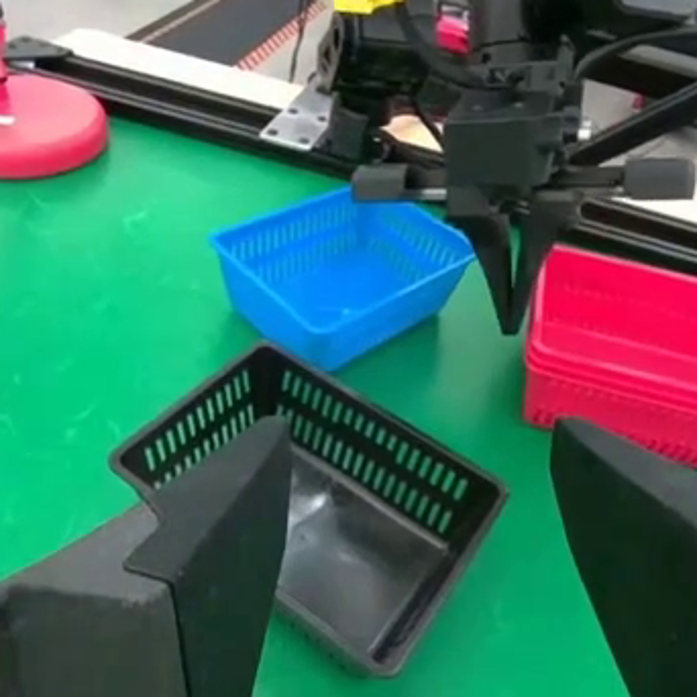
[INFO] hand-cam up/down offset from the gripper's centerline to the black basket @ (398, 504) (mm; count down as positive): 149
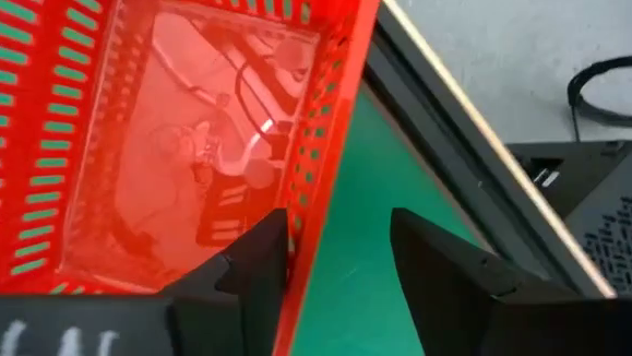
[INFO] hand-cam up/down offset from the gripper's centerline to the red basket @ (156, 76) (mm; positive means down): -38
